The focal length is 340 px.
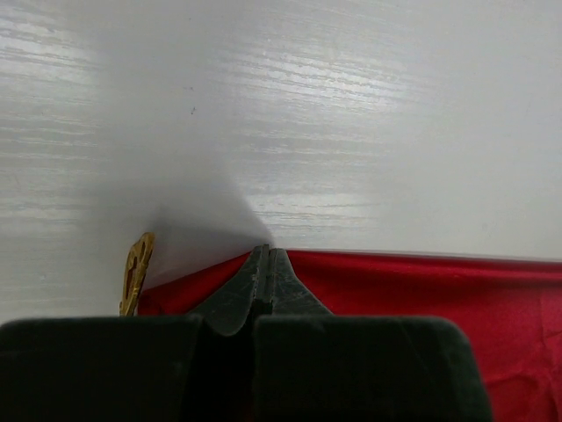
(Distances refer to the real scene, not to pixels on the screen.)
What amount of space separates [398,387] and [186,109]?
0.355 ft

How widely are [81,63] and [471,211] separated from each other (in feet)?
0.623

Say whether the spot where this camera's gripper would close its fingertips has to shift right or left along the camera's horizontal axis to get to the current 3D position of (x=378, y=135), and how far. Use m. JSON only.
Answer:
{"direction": "right", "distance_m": 0.046}

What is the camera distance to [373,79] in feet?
0.442

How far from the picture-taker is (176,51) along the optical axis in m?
0.107

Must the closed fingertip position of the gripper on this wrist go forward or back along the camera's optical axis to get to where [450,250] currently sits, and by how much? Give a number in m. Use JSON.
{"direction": "forward", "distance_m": 0.046}

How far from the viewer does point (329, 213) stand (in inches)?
6.07

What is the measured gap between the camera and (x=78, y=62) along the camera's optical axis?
10.0 cm

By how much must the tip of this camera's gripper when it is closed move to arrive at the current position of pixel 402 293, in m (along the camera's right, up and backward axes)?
(0.072, -0.027, -0.041)

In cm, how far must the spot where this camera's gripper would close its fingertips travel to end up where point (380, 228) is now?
5.8

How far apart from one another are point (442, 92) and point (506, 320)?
0.584 feet

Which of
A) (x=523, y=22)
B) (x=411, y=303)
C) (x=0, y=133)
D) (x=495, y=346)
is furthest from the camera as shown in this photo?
(x=495, y=346)

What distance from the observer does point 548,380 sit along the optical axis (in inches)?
11.54

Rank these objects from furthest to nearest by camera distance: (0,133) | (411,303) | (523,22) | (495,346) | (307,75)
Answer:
(495,346)
(411,303)
(523,22)
(307,75)
(0,133)

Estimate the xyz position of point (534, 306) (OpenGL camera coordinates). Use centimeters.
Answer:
(18.1, -6.5, -24.5)

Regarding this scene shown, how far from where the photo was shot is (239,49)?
113 millimetres

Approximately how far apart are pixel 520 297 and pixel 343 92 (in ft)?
0.658

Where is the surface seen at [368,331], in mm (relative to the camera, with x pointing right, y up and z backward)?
(8, -11, -33)

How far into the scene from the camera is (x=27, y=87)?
0.321 feet

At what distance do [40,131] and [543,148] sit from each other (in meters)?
0.232

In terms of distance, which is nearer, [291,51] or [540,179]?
[291,51]

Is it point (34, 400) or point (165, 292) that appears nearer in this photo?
point (34, 400)

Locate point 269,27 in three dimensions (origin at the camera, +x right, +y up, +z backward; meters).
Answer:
(-0.005, 0.063, -0.114)

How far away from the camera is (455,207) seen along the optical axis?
18.3cm

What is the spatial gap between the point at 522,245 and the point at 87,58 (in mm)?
252

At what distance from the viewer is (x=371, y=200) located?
0.160 m
